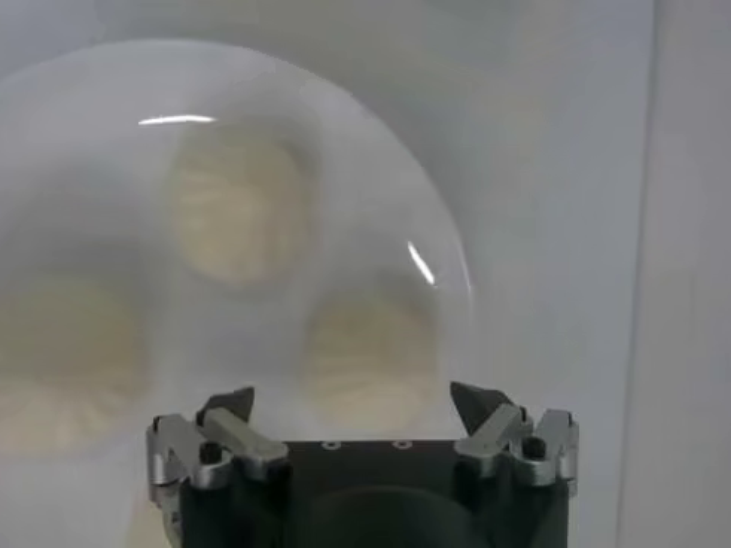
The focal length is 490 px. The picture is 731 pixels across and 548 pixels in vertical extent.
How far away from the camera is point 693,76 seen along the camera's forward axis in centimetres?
43.8

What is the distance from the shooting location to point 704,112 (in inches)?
17.39

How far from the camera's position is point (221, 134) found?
25.7cm

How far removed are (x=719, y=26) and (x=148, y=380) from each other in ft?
1.792

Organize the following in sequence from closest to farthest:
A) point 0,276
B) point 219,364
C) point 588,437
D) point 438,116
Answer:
point 0,276 → point 219,364 → point 438,116 → point 588,437

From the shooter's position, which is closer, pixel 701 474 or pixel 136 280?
pixel 136 280

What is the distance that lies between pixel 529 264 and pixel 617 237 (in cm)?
9.3

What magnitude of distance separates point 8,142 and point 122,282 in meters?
0.080

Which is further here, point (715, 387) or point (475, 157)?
point (715, 387)

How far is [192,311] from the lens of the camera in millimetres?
258

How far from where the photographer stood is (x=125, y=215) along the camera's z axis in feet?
0.795

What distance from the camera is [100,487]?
0.768 ft

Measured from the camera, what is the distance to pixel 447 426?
1.048 ft

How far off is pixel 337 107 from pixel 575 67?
0.222 meters

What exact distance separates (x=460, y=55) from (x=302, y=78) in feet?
0.442

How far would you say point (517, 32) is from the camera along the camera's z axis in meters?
0.367

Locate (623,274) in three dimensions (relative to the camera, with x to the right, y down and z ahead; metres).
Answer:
(0.205, 0.001, 0.405)

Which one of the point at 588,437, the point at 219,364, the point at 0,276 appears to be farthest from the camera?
the point at 588,437

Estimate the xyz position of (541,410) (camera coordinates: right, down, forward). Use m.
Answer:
(0.127, 0.099, 0.363)

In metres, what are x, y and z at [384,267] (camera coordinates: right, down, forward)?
(0.011, -0.004, 0.302)

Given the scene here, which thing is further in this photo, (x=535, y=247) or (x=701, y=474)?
(x=701, y=474)

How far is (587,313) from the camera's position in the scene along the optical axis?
1.267 ft

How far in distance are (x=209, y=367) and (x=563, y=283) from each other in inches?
10.37
